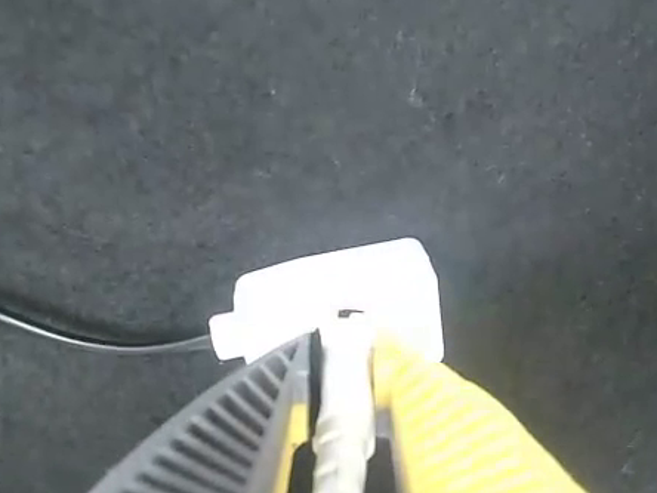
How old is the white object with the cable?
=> Can't tell from the photo.
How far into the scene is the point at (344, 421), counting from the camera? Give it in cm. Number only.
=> 11.8
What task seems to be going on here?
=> The gripper seems to be plugging something into, or unplugging it from, a white device.
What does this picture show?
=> A gripper with one grey and one yellow ribbed finger is at a white block-like object with a thin cable on a dark surface, with a pale rod-like piece between the fingers.
